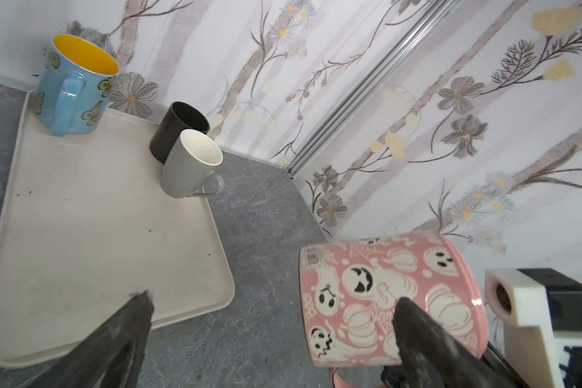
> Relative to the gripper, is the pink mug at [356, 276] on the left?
no
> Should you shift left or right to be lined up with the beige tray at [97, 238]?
left
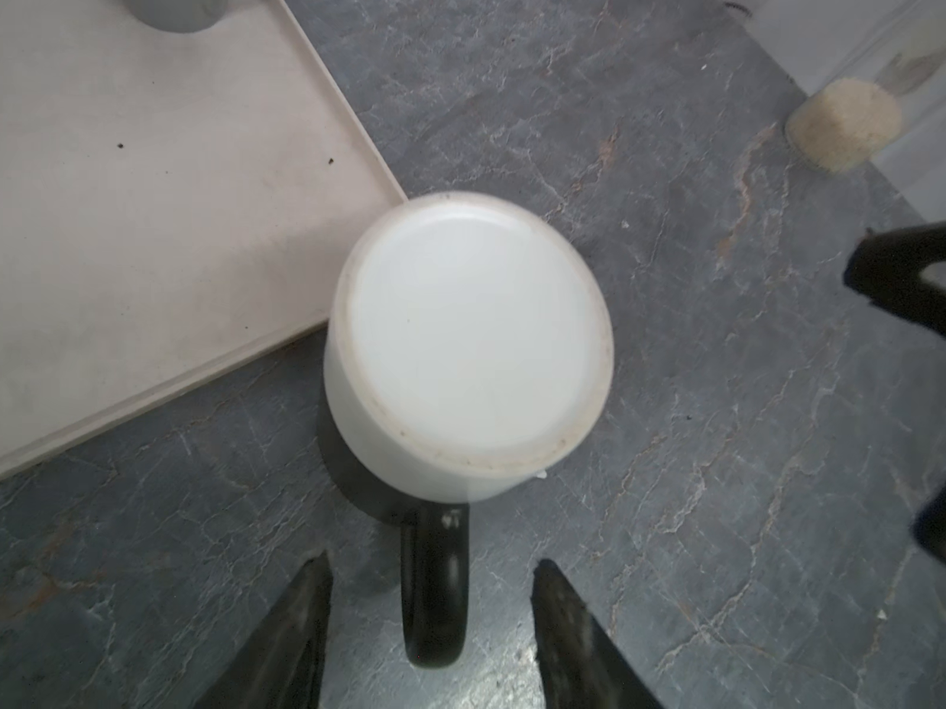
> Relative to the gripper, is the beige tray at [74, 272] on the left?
yes
